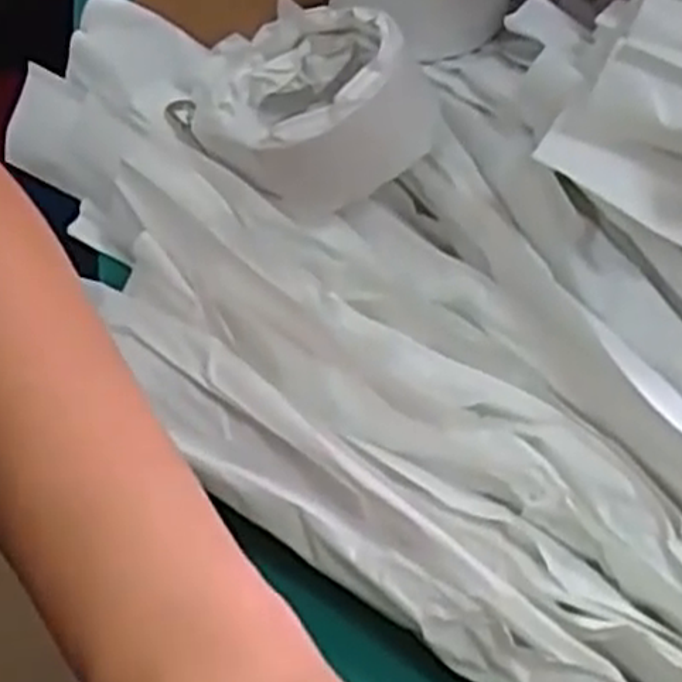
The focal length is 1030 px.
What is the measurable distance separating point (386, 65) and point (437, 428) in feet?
0.495

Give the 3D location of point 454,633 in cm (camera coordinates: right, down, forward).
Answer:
(4.1, 10.6, 39.2)

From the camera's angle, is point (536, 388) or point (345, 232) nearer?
point (536, 388)

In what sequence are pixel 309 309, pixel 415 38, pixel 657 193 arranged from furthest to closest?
pixel 415 38, pixel 309 309, pixel 657 193

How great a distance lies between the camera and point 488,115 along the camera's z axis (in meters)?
0.478

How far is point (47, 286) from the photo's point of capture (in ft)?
0.945

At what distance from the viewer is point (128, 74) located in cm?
55.2

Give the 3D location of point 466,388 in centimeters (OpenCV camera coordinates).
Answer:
(5.0, 1.8, 42.1)

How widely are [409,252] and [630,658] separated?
0.183 m

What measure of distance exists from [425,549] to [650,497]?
86 mm

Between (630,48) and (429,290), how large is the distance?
0.131 m

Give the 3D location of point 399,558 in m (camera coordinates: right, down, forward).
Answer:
(0.021, 0.080, 0.394)

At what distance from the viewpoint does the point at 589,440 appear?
0.409 m

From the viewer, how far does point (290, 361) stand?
0.438 metres

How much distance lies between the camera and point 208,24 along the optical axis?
0.600 m

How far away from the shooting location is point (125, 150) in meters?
0.486

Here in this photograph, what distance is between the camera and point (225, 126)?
46.5 cm

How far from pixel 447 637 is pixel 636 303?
146 mm

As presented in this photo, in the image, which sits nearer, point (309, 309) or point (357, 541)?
point (357, 541)

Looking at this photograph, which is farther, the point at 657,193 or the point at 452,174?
the point at 452,174

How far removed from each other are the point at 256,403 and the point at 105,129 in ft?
0.573

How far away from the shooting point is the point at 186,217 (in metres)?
0.456

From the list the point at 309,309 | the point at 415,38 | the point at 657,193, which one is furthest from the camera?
the point at 415,38
